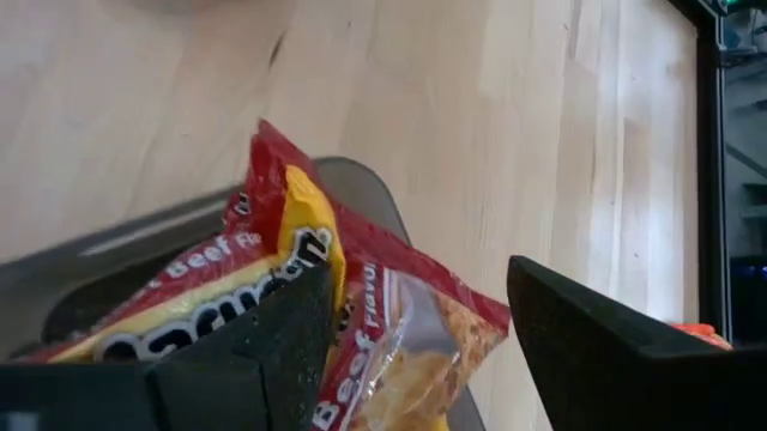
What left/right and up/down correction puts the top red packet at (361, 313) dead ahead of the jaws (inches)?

left 0.6 inches, down 0.3 inches

